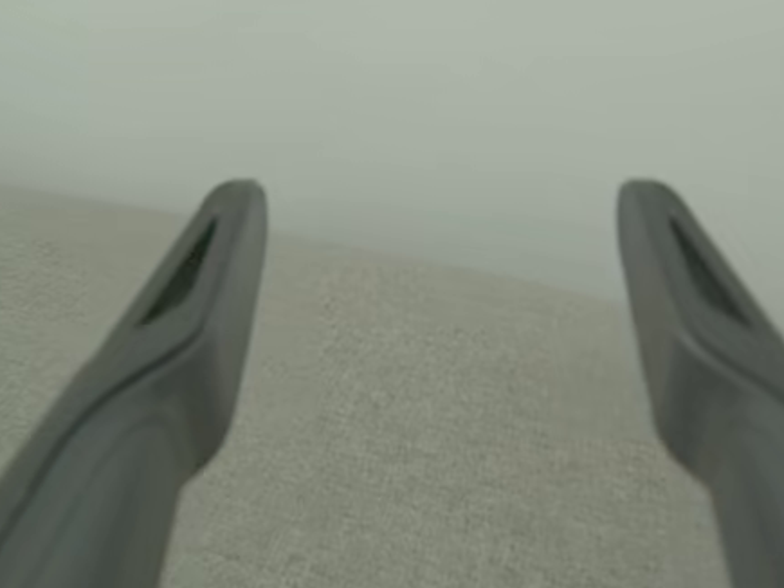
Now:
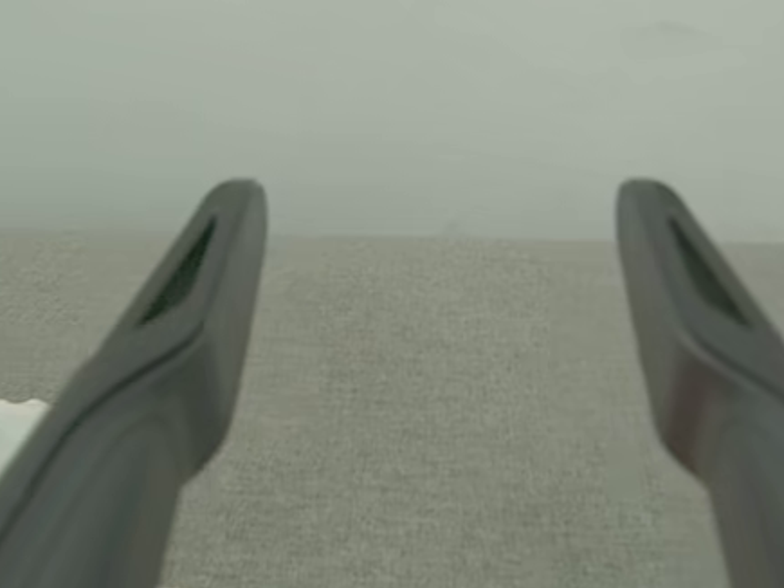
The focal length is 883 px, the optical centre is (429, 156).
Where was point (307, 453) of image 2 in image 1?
[624, 573]
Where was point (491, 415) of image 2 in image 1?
out of view
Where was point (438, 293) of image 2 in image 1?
hidden
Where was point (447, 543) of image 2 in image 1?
out of view
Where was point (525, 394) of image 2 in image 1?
out of view
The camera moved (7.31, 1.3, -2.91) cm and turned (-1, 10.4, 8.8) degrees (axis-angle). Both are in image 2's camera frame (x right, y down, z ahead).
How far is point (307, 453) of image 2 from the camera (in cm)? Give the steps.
Match in image 1: (624, 573)
Lens distortion: small
With the camera's turn undone = (624, 573) rotated by (1, -10.4, -8.8) degrees = (518, 521)
Parallax in x = 518 - 307 = 211 px
Pixels from centre = 518 - 429 = 89 px
Depth = (focal length · move right - pixels from centre · move ahead) / parallax = (883 · 7.31 - 89 · (-2.91)) / 211 = (6454.73 - (-258.99)) / 211 = 6713.72 / 211 = 31.8 cm
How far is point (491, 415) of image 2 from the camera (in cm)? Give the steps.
Match in image 1: out of view, so can't triangulate
Depth by eye ≈ 33.5 cm
